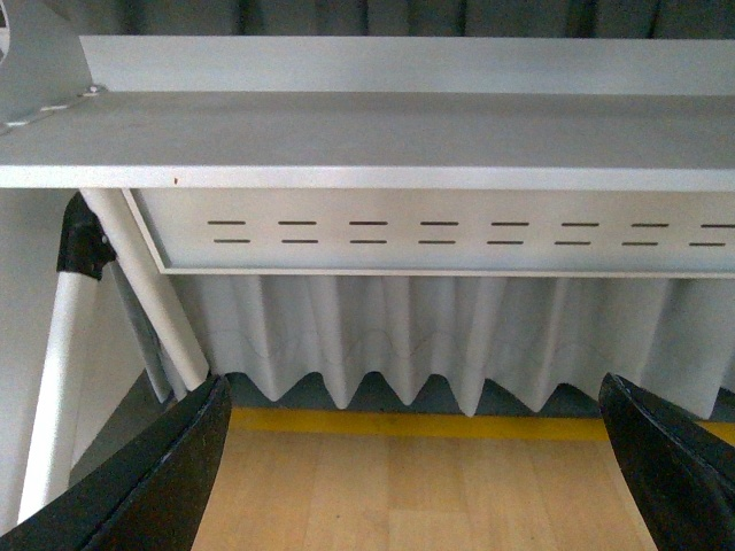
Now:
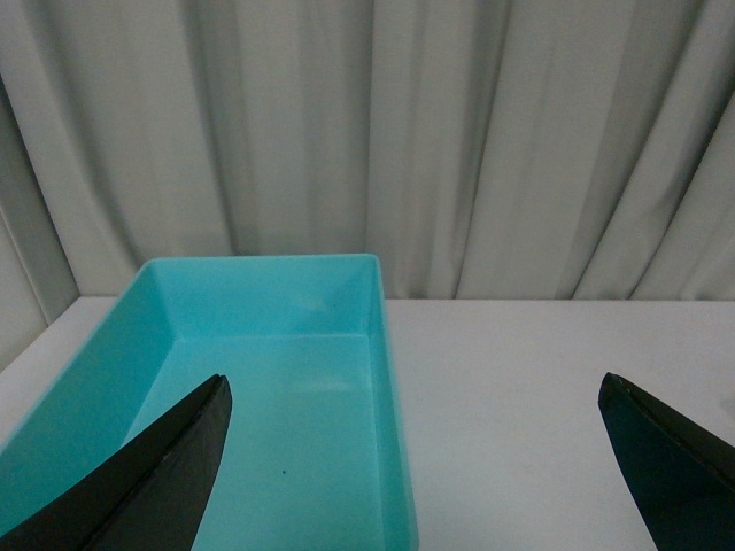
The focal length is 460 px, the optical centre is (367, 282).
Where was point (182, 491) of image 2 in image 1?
on the gripper
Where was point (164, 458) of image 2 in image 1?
on the gripper
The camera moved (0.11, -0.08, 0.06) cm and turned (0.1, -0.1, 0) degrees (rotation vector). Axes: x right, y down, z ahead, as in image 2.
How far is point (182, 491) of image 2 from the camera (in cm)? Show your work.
In image 1: it moves with the camera, so can't triangulate
Depth by eye ≈ 7.9 cm
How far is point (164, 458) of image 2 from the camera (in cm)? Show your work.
In image 1: it moves with the camera, so can't triangulate
Depth by eye ≈ 7.3 cm
